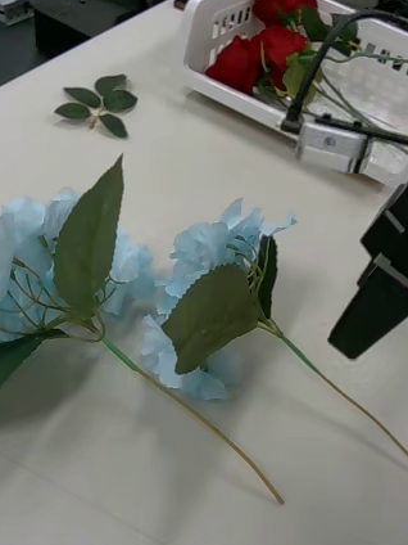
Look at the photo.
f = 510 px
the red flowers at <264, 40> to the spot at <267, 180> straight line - 22.2 centimeters.
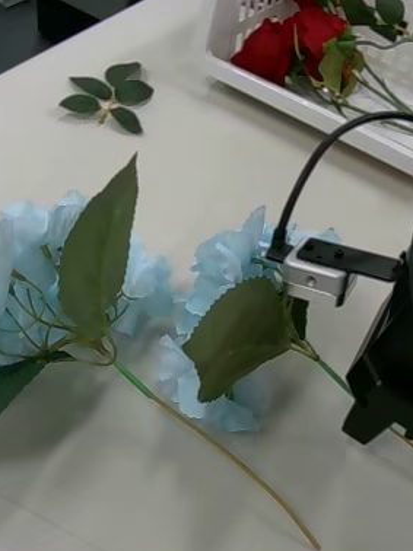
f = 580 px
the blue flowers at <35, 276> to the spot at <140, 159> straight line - 26.6 centimeters.
